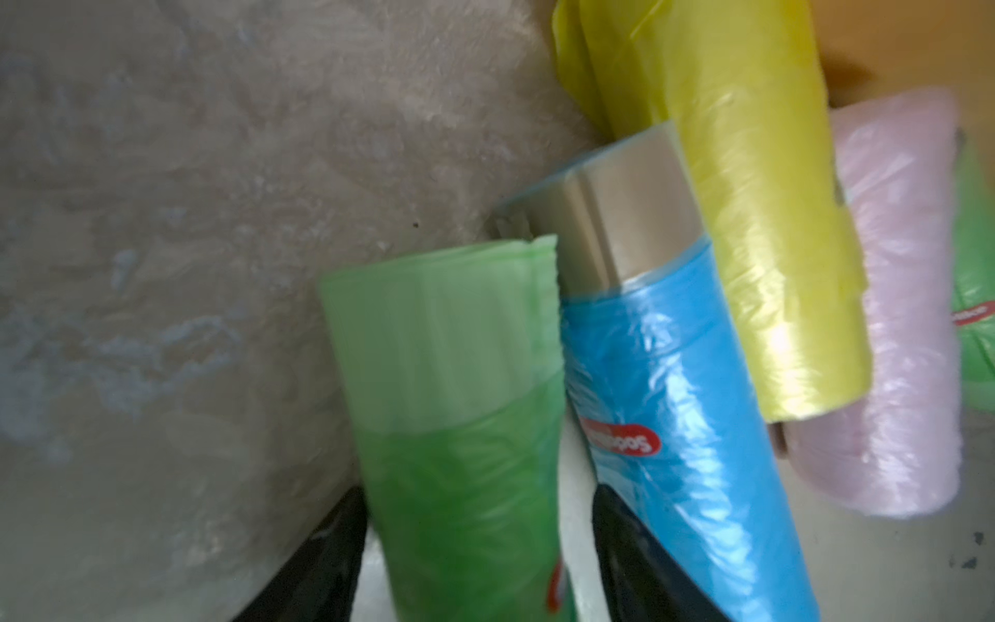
Which way would a fan aimed from the yellow roll @ (713, 66) at the pink roll @ (879, 452) push the air, left or right as seen by the camera?
right
Scanning sideways across the image, starting from which edge, left or right, would the pink roll @ (879, 452) turn up sooner?
right
For a grab at the centre of this view, which way should the robot correct to get the blue roll @ (658, 379), right or left?
right
Suppose a sound pulse were emitted from the camera. Which would it hit sooner, the pink roll @ (879, 452) or the blue roll @ (658, 379)?
the blue roll
